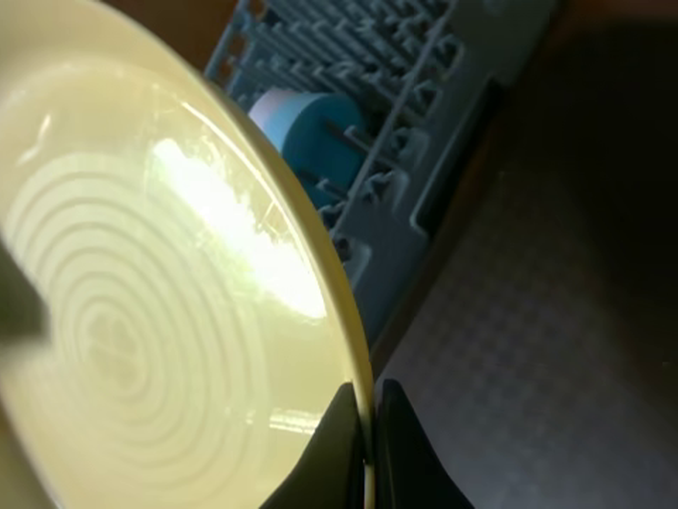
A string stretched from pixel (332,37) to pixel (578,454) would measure 52.7 cm.
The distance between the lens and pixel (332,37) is 58.1 cm.
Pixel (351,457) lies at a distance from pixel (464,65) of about 37.1 cm.
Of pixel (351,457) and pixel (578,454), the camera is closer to pixel (351,457).
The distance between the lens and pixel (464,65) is 37.4 cm.
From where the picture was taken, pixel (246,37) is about 73.5 cm away.
